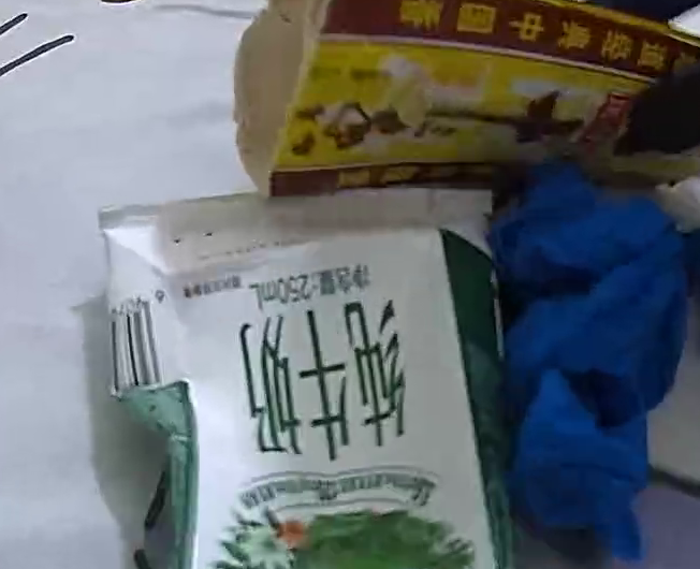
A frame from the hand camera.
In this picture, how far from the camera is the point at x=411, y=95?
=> 123 millimeters
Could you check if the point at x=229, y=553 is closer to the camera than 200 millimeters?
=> Yes
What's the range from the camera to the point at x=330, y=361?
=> 117 millimeters
